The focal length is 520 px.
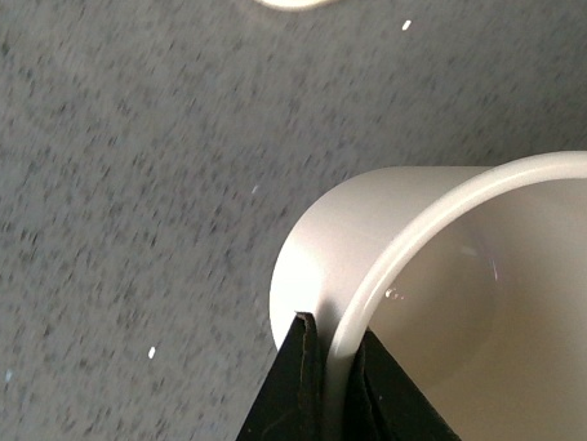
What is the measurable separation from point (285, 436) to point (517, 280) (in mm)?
123

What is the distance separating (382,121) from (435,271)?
0.306 feet

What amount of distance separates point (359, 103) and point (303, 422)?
0.20 meters

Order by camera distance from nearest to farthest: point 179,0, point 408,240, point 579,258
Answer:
point 408,240
point 579,258
point 179,0

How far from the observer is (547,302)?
0.505ft

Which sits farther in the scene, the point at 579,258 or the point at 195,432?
the point at 195,432

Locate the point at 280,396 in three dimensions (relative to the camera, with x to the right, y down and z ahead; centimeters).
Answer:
(-0.2, 2.6, 7.5)

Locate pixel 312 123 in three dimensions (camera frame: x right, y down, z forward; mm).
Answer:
(9, -46, 244)

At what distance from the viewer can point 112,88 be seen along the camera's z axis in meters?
0.24

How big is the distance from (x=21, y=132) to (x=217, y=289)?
4.50 inches

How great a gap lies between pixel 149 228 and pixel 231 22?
106 millimetres

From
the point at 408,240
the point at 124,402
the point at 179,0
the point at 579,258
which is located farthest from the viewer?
the point at 179,0

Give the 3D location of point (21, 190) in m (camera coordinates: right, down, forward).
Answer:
(-0.122, -0.014, 0.226)

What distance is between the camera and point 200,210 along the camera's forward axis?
23.4 centimetres

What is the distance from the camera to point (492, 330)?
0.567 feet

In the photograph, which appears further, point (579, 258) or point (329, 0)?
point (329, 0)

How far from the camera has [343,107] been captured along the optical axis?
24.7cm

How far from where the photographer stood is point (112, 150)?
0.23 m

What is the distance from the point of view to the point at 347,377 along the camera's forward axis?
0.08 meters

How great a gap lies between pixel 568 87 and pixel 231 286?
0.19 meters

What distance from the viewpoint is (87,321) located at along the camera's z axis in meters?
0.22

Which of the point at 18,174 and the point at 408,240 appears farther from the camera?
the point at 18,174

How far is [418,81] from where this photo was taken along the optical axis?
9.93 inches
